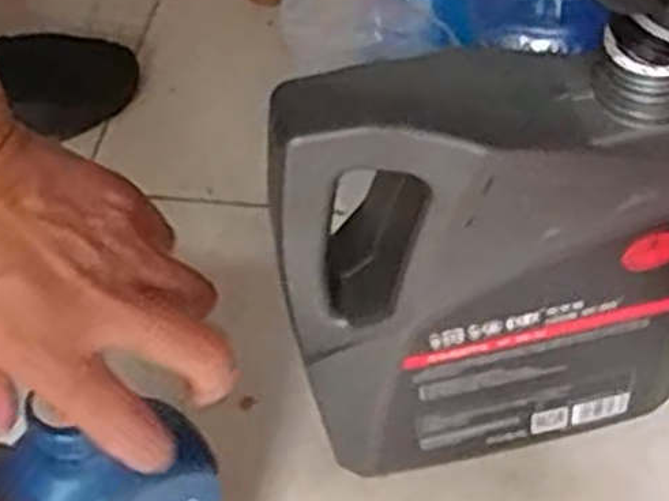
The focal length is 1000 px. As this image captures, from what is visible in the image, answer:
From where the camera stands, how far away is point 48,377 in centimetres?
38.1

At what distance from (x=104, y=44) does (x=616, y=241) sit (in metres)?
0.55

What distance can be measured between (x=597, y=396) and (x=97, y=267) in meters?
0.33

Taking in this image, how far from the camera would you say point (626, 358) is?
1.826ft

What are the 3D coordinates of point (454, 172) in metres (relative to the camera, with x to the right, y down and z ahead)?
(0.051, -0.033, 0.417)

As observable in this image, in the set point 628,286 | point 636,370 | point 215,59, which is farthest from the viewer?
point 215,59

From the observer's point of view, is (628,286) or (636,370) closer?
(628,286)

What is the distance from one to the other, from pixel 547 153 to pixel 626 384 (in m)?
0.23

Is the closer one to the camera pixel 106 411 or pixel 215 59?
pixel 106 411

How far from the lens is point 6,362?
0.38 m

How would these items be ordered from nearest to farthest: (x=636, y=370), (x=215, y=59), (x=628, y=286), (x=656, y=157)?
(x=656, y=157), (x=628, y=286), (x=636, y=370), (x=215, y=59)

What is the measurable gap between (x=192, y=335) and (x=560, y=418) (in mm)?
301

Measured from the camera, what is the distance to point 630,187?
43.1 cm

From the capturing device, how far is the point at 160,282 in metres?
0.41

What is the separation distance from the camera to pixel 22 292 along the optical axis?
37.6cm

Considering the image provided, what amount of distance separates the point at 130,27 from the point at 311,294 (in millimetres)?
510

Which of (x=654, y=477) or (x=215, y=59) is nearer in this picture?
(x=654, y=477)

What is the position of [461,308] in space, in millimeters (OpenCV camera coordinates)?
(62, 28, 486)

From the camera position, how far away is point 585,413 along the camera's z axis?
61.1cm

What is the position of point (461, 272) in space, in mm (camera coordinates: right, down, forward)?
(60, 11, 468)

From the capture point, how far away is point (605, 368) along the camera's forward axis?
1.851 feet

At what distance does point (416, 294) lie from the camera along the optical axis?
0.48 metres

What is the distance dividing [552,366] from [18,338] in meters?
0.29
